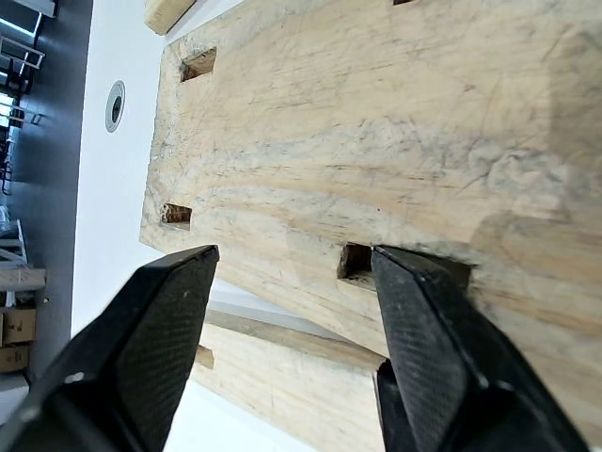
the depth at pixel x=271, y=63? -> It's about 13.3 centimeters away.
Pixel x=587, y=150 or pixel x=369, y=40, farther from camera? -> My answer is pixel x=369, y=40.
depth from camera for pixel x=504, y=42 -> Looks like 8.2 centimeters.
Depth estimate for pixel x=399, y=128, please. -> 9.5 centimeters, roughly.
